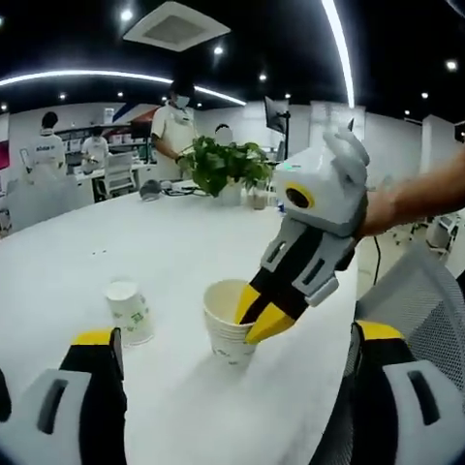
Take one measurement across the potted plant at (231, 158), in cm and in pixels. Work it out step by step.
Real span ≈ 29.9 cm
Opposite edges: (199, 186), (252, 142)
Span in the image = sqrt((252 - 199)^2 + (186 - 142)^2) = 69 px
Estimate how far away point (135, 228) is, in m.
0.65
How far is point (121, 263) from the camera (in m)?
0.45
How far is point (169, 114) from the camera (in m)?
1.44
